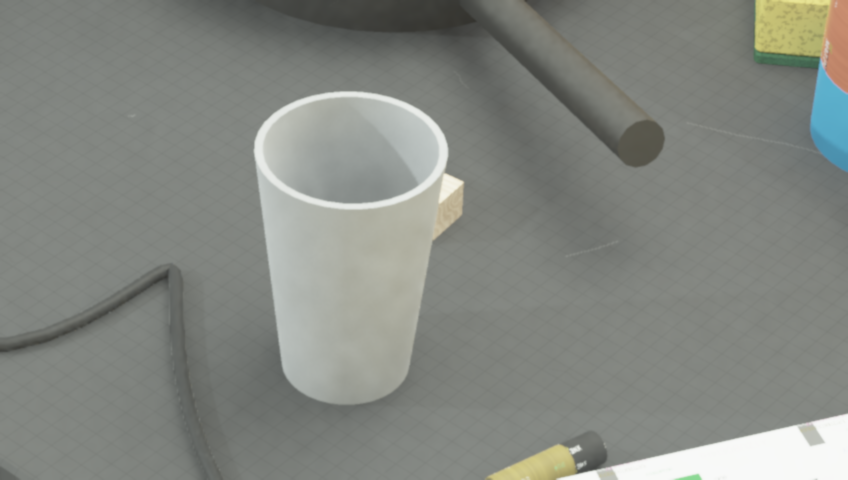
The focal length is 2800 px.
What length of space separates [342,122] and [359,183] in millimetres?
29

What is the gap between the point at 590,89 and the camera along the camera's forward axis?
1188 mm

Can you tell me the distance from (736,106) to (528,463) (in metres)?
0.279

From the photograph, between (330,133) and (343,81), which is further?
(343,81)

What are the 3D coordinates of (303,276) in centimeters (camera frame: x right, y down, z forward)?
(-4.7, 1.4, 108.3)

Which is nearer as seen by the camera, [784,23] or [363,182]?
[363,182]

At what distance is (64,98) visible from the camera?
128.2 cm

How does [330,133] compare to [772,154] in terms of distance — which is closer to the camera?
[330,133]

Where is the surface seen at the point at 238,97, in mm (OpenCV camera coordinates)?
(-85, -66, 1288)

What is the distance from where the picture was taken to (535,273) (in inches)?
47.14

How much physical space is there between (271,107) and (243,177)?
54mm

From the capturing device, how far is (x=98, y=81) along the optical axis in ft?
4.243

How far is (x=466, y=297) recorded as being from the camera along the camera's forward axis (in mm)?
1183

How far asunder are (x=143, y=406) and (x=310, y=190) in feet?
0.359

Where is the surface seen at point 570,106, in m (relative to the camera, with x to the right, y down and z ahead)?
(0.063, -0.057, 1.199)

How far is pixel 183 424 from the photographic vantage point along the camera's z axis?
1.116 m

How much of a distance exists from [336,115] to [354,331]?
86 millimetres

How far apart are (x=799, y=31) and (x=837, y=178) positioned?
0.088 metres

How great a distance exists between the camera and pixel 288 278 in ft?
3.579

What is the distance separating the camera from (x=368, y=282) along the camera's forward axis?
1.080 metres

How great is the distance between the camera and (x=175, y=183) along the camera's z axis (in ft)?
4.056
